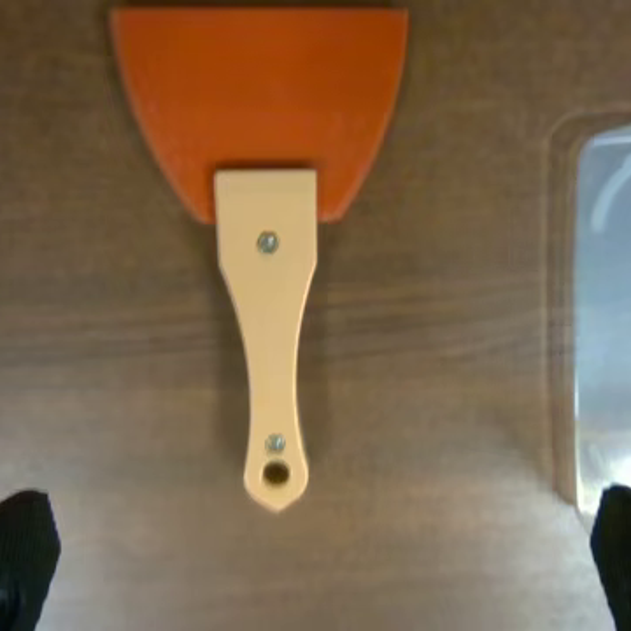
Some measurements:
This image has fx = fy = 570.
<question>The gripper needs to line up with the orange-bladed scraper; what side-to-side move does that take? Report lengths in millimetres. Reply in plain English.</question>
<answer>Measured left/right from the fingertips, the orange-bladed scraper sits 21 mm to the left.</answer>
<question>Is the orange-bladed scraper still farther away than 200 mm along the line the tool tip is pointing?</question>
<answer>No</answer>
